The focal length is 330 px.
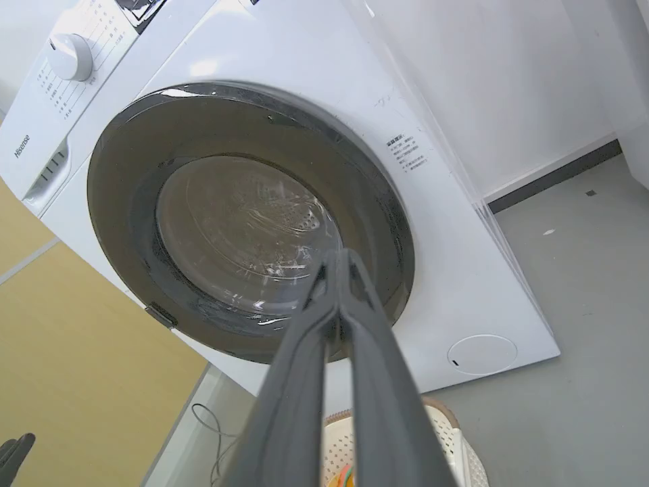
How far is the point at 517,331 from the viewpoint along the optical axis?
0.525 m

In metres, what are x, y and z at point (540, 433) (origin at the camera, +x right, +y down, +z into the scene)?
(0.340, 0.299, 0.506)

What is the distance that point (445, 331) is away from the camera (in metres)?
0.549

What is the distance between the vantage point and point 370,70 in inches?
13.74

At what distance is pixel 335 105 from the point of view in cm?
37.7

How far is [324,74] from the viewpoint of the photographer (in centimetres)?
36.0

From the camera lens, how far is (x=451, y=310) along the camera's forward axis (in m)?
0.522

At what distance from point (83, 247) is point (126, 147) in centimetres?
27.5

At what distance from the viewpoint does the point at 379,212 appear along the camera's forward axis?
1.321 ft

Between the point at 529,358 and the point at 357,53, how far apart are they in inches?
21.74

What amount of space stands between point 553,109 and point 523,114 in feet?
0.218

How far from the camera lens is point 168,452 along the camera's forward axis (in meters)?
1.094

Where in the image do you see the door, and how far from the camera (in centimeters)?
(125, 162), 43.6 centimeters

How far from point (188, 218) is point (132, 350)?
2.668 ft

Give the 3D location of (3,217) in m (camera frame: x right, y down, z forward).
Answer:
(-0.939, -0.076, 0.962)

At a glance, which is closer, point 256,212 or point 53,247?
point 256,212

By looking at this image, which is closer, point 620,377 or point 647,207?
point 620,377
